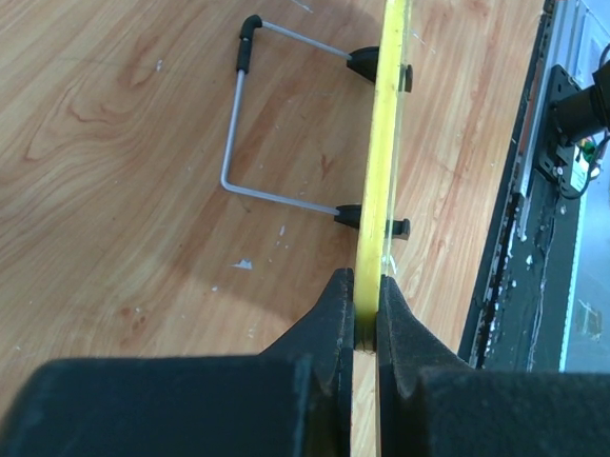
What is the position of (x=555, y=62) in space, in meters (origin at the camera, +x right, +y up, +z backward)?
(0.374, 0.249, -0.633)

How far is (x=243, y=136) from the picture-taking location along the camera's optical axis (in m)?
0.370

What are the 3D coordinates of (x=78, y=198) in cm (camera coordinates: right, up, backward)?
(-14.1, 1.9, -30.7)

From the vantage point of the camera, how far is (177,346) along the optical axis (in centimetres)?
31.3

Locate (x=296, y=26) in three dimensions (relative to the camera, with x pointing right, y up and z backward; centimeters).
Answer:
(-0.7, 18.4, -41.9)

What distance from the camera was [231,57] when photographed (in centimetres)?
38.1

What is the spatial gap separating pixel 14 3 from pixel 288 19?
0.202m

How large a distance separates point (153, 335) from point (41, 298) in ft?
0.216

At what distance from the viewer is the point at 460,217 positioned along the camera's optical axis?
467 millimetres

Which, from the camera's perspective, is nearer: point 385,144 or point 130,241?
point 385,144

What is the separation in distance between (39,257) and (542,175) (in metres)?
0.538

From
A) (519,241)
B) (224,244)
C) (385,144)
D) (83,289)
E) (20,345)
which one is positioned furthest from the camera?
(519,241)

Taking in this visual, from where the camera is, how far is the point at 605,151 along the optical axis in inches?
25.53

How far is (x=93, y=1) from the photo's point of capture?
1.112 feet

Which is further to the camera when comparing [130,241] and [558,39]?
[558,39]

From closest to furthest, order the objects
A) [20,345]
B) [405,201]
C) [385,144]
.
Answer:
[385,144]
[20,345]
[405,201]

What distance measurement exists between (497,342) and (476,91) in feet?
0.974

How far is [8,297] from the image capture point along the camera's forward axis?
280 millimetres

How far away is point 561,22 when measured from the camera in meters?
0.673

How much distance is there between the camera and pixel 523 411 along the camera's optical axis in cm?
3.1

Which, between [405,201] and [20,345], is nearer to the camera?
[20,345]

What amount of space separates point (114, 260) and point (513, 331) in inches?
15.38

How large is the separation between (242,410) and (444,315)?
1.389ft
